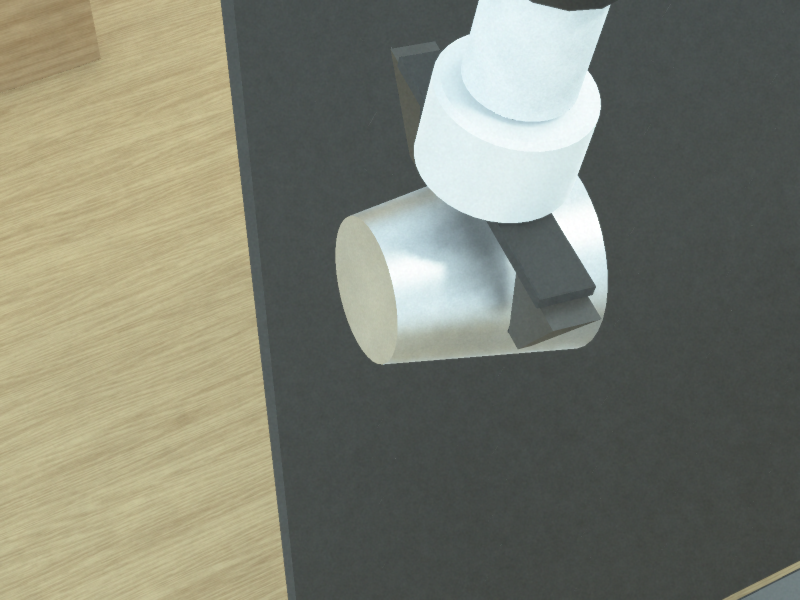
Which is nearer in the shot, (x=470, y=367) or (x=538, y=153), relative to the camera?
(x=538, y=153)

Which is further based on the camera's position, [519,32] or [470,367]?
[470,367]

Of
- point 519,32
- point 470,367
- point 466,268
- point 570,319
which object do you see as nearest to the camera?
point 519,32

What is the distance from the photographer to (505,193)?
584 millimetres

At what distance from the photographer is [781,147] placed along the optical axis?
4.036 ft

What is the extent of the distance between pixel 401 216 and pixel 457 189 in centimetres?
4.9

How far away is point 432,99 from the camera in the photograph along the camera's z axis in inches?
22.88

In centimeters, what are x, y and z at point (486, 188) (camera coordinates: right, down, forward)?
(3.1, -4.0, 58.3)

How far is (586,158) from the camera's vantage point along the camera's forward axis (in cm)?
112.0

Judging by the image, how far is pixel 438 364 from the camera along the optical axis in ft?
3.98

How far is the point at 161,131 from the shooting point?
2.31m

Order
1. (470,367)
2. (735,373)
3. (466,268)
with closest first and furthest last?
(466,268) < (470,367) < (735,373)

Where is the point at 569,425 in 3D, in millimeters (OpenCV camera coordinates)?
(142, 105, 1377)

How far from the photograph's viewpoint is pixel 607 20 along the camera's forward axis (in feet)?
3.37

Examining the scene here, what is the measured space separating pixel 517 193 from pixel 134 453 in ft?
4.73

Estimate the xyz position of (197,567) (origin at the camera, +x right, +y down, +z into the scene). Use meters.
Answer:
(-0.230, 0.304, 1.863)

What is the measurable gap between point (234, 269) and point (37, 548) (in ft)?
1.53

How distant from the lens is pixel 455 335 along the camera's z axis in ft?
2.08

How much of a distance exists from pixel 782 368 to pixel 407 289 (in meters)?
0.94

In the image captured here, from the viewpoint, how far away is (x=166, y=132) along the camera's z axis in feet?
7.58

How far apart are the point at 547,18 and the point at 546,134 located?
0.167 feet

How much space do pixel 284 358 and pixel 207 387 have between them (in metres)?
0.93
